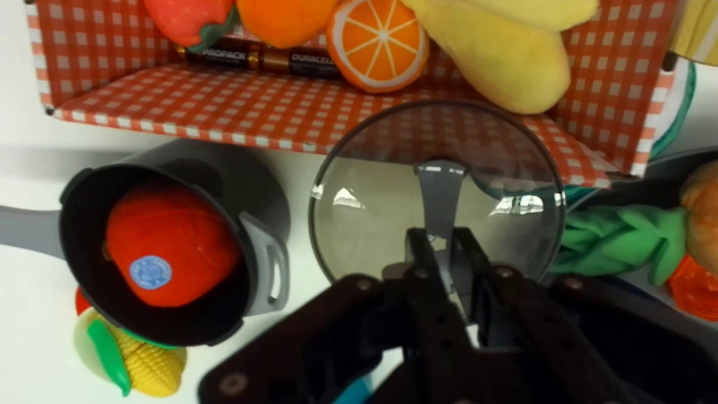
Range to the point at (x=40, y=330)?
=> Approximately 14.2 inches
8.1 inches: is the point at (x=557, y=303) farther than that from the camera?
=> No
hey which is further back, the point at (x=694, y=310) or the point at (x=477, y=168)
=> The point at (x=694, y=310)
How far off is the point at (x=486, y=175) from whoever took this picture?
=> Approximately 6.7 inches
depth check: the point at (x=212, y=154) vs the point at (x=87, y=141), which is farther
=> The point at (x=87, y=141)
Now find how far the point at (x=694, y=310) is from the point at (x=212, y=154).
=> Approximately 12.7 inches
